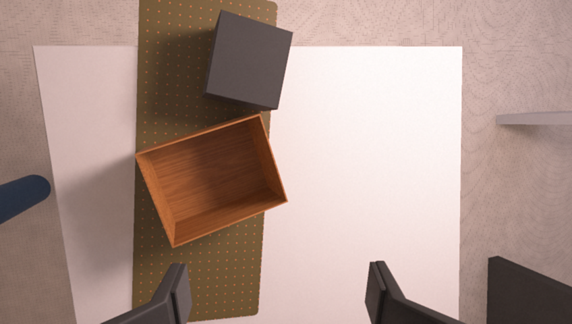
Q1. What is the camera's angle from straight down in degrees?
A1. 18

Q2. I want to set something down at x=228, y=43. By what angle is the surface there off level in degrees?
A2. 0

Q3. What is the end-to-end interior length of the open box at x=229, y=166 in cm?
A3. 15.8

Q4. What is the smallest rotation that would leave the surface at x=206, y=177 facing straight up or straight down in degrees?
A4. 0

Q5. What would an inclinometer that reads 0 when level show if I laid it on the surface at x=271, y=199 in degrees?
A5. 90

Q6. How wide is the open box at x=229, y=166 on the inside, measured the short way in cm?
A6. 12.3

